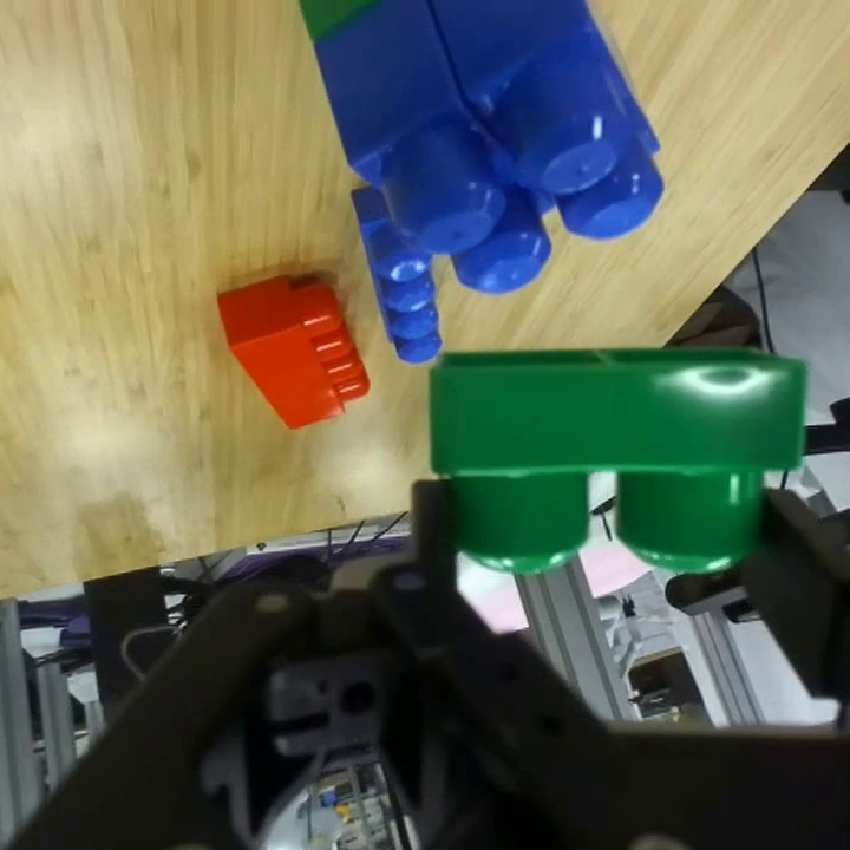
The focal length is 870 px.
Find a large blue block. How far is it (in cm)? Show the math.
Position in the image: (543, 84)
Edge pixels: (491, 135), (619, 68)
Span in pixels = √((619 - 491)² + (135 - 68)²) = 144 px
True span ≈ 3.0 cm
Depth = focal length · true span / span in pixels = 870 · 3.0 / 144 = 18.1 cm
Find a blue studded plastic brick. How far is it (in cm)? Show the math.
Position in the image: (406, 125)
Edge pixels: (347, 156), (467, 106)
Span in pixels = √((467 - 347)² + (156 - 106)²) = 130 px
True span ≈ 3.0 cm
Depth = focal length · true span / span in pixels = 870 · 3.0 / 130 = 20.1 cm
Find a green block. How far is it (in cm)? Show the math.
Position in the image: (674, 417)
Edge pixels: (431, 462), (801, 459)
Span in pixels = √((801 - 431)² + (462 - 459)²) = 370 px
True span ≈ 6.1 cm
Depth = focal length · true span / span in pixels = 870 · 6.1 / 370 = 14.3 cm
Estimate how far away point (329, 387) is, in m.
0.50
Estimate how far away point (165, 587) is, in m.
0.89
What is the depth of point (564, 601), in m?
1.03
